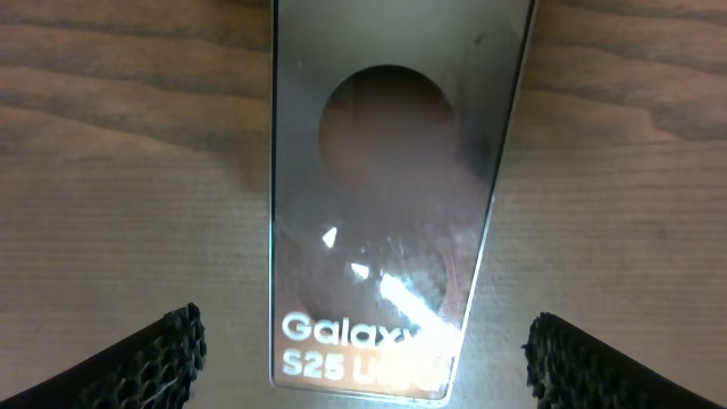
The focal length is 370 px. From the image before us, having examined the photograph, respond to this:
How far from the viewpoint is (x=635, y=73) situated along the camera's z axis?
122mm

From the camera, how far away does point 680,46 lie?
119 millimetres

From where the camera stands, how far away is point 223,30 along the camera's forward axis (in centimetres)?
12.0

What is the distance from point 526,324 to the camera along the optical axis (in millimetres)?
157

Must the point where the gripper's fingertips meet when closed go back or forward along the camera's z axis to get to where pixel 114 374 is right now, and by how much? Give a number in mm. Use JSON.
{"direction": "back", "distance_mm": 26}

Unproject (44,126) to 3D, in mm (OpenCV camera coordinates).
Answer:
(-116, -28, 132)

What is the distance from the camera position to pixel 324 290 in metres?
0.142

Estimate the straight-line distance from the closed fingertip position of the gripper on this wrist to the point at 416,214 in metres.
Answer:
0.051

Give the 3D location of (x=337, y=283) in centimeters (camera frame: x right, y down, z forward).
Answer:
(-1.1, 3.0, 14.1)

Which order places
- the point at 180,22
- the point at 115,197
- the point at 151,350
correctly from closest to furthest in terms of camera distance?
the point at 151,350, the point at 180,22, the point at 115,197

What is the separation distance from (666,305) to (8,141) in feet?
0.870

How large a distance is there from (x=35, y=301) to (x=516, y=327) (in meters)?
0.207

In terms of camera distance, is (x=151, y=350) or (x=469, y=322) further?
(x=469, y=322)

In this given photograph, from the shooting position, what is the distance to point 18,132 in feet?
0.435

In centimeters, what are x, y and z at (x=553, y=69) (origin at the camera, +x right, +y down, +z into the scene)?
(6.3, -4.5, 12.2)

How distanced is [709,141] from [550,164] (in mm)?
56

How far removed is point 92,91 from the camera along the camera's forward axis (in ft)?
0.417

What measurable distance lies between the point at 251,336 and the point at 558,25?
16.7 centimetres

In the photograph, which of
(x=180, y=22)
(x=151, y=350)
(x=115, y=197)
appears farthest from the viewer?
(x=115, y=197)

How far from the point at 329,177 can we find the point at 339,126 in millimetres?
18

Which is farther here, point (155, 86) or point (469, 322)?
point (469, 322)

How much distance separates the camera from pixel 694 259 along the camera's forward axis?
0.145 m

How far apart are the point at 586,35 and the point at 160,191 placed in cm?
15.9

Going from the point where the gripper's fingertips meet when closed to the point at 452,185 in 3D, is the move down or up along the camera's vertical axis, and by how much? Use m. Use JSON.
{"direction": "up", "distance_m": 0.040}

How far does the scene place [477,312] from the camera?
6.12 inches

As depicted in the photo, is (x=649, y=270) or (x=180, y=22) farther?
(x=649, y=270)

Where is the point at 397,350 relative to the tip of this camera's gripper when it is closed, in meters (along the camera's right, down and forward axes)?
(0.014, 0.025, 0.054)
